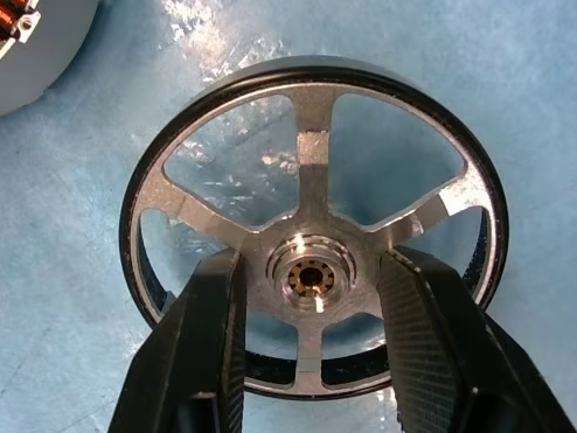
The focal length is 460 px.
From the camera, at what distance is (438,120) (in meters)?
0.107

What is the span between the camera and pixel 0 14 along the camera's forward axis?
10.7 cm

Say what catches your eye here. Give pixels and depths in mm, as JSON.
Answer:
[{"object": "spoked rotor", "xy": [313, 227], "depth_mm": 109}]

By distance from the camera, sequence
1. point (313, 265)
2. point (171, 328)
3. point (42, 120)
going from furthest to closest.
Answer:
point (42, 120) → point (313, 265) → point (171, 328)

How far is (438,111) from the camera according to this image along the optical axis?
10.7cm

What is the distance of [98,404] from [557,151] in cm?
15.2

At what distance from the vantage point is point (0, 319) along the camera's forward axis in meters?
0.140

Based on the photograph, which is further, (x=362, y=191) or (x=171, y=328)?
(x=362, y=191)

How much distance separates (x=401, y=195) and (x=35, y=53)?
96 millimetres

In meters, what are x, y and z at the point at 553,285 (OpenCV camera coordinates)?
(0.073, 0.019, 0.128)

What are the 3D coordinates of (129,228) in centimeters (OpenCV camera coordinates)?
(-4.2, 0.3, 11.9)

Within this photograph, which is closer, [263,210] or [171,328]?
[171,328]

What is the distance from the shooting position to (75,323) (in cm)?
13.7

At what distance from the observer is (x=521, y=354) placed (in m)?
0.070

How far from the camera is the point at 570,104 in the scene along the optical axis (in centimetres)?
12.4

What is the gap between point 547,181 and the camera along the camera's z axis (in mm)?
125

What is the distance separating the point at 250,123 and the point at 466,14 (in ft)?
0.211

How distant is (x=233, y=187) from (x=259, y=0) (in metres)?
0.051
